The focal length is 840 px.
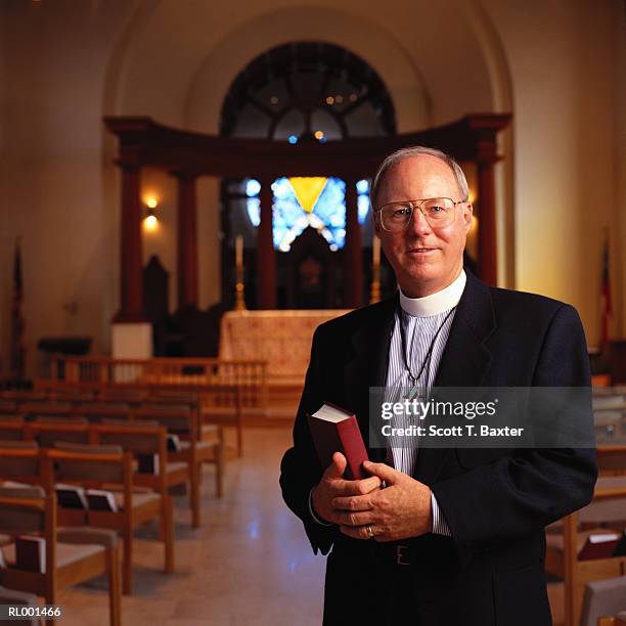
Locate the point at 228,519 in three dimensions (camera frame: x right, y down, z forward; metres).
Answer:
(-0.61, 1.50, 6.09)

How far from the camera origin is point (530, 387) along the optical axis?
1.67 meters

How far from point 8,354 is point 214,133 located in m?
5.83

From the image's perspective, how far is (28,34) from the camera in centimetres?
1453

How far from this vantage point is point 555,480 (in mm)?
1604

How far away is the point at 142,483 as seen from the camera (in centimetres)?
533

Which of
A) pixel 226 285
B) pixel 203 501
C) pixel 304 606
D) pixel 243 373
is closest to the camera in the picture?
pixel 304 606

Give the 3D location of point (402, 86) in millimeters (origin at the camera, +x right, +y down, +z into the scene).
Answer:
(1762, -4460, 16516)

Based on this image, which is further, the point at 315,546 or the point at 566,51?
the point at 566,51

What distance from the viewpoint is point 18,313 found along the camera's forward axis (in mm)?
13883

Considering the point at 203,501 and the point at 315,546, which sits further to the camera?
the point at 203,501

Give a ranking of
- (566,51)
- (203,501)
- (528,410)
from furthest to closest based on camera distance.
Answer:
(566,51) → (203,501) → (528,410)

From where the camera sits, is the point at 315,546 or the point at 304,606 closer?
the point at 315,546

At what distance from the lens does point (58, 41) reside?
1446 cm

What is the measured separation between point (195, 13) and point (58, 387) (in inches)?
343

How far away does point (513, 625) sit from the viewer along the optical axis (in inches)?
65.3

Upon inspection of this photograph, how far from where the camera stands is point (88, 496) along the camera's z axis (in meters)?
4.64

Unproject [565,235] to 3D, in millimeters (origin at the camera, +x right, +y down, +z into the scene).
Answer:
(4219, -1292, 14039)

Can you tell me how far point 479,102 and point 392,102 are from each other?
239 cm

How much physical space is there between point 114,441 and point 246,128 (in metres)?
13.1

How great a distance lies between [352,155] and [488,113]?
2.58 m

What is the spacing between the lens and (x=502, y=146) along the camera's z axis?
14258 mm

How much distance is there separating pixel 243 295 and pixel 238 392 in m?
8.48
